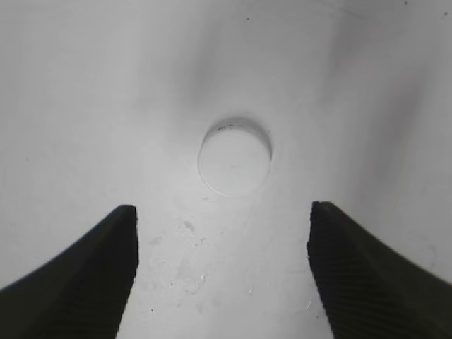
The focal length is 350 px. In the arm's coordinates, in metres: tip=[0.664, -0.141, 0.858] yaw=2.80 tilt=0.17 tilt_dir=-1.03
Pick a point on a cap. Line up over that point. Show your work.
Cap: at (234, 159)
Spot straight below the gripper: (239, 158)
Gap right in the image ≈ -0.003 m
Gap up in the image ≈ -0.001 m
Image right, in the arm's axes = (cos(yaw), sin(yaw)) = (cos(2.80), sin(2.80)) = (-0.942, 0.335)
Image up, in the arm's axes = (-sin(yaw), cos(yaw)) = (-0.335, -0.942)
Move = gap right × image right + gap up × image up = -0.003 × (-0.942, 0.335) + (-0.001) × (-0.335, -0.942) = (0.003, 0.000) m
Target = tip + move = (0.664, -0.141) + (0.003, 0.000) = (0.667, -0.141) m
Length of the move = √(0.003² + 0.000²) = 0.003 m
Already lined up (within 0.02 m)? 0.003 < 0.02, so yes
